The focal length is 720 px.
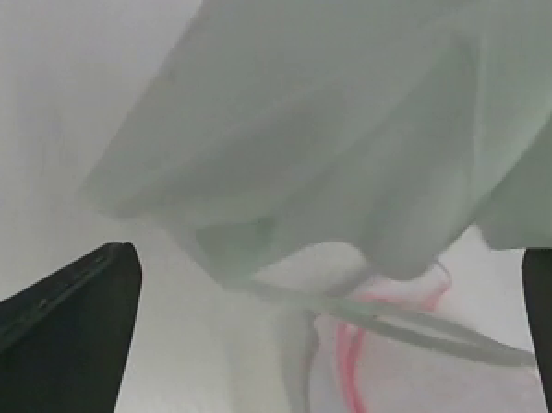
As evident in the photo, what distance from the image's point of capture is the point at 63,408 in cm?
11.3

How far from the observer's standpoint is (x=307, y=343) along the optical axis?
1.488 feet

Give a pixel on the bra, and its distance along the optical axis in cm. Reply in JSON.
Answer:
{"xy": [499, 74], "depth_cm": 14.3}

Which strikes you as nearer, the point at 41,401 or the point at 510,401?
the point at 41,401

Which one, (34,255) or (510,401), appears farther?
(510,401)

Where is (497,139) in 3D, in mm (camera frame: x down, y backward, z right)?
(-14, -145, 45)

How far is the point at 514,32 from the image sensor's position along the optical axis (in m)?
0.14

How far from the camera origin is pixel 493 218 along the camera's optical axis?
0.489 feet

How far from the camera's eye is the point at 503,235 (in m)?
0.15

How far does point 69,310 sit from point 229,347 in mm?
318

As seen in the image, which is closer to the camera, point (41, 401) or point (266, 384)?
point (41, 401)

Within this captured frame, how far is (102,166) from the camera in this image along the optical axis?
38.8 cm

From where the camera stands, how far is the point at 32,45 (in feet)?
1.33

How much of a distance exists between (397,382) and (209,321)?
112 millimetres

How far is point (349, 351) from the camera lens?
400mm

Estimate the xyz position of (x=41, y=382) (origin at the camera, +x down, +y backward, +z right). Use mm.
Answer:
(25, -105, -33)

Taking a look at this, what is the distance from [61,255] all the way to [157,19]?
16.1 centimetres

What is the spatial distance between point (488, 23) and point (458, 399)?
0.29 m
